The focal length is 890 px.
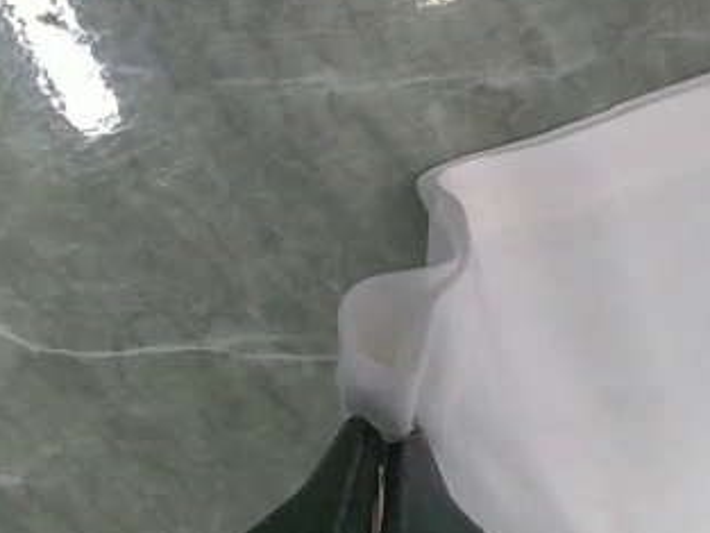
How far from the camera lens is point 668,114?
0.707ft

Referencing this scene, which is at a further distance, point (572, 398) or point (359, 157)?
point (572, 398)

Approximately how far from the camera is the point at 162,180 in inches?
8.44

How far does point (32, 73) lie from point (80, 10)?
1.8cm

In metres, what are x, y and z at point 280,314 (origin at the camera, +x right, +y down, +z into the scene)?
(-0.018, 0.012, 0.226)

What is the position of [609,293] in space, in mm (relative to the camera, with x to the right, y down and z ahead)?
(67, 7, 229)

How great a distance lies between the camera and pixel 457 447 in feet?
0.778

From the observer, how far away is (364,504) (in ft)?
0.342

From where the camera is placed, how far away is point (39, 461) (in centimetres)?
23.6

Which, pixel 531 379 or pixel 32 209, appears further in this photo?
pixel 531 379

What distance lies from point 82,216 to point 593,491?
156 millimetres

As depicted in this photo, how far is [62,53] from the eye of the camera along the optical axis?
0.670 ft

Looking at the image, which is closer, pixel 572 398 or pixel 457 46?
pixel 457 46

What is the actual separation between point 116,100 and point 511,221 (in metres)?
0.097

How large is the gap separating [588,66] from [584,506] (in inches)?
4.87

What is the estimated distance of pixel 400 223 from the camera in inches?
8.67

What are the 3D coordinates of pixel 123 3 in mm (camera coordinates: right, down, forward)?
(-50, -57, 202)

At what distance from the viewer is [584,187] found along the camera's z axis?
220 mm

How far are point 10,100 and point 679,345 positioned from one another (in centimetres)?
17.7

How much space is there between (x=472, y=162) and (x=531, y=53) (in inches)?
1.13

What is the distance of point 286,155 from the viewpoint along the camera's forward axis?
214 mm
